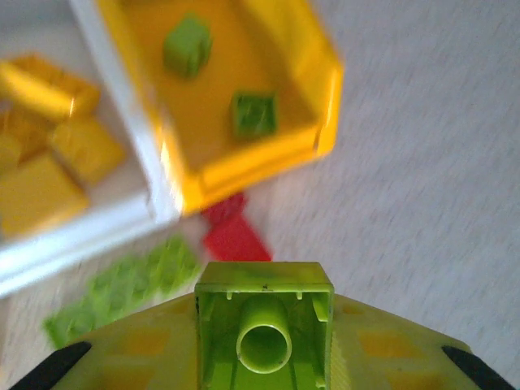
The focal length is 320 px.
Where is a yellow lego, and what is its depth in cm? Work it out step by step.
Pixel: (82, 141)
Edge pixels: (65, 123), (108, 172)
Size in pixels = √((108 − 65)² + (172 − 123)²) = 65 px
Real size ≈ 3.8 cm
Depth = focal length × real size / size in pixels = 320 × 3.8 / 65 = 18.7 cm
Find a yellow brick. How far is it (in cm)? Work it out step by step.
Pixel: (10, 146)
Edge pixels: (10, 136), (10, 170)
Size in pixels = 170 − 136 = 34 px
Real size ≈ 2.0 cm
Depth = focal length × real size / size in pixels = 320 × 2.0 / 34 = 18.8 cm
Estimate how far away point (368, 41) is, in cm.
30.0
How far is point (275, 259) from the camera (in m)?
0.24
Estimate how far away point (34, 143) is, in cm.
18.5
